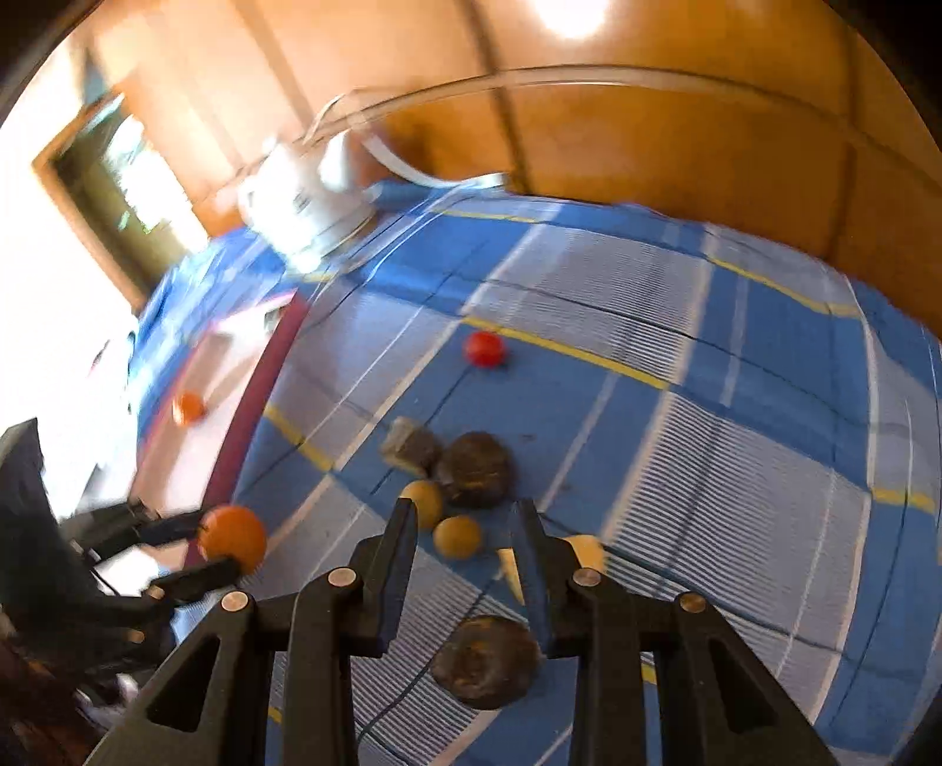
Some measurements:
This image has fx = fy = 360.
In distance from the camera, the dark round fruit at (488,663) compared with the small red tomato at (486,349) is closer.
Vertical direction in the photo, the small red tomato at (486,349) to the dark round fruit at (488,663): down.
